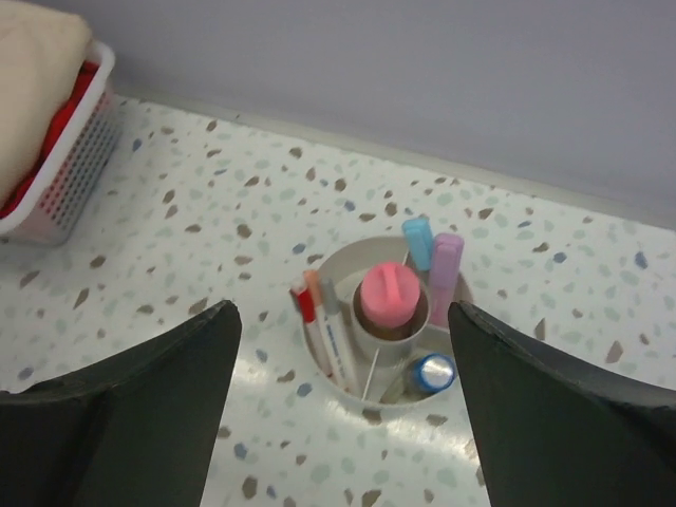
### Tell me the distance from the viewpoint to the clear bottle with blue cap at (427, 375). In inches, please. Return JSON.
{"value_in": 12.2}

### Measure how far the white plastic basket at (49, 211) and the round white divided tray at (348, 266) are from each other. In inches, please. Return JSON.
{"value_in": 12.9}

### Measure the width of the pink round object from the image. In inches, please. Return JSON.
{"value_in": 1.7}

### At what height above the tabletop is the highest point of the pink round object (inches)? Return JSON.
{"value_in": 6.2}

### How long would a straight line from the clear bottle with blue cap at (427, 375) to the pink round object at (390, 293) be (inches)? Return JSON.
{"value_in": 2.8}

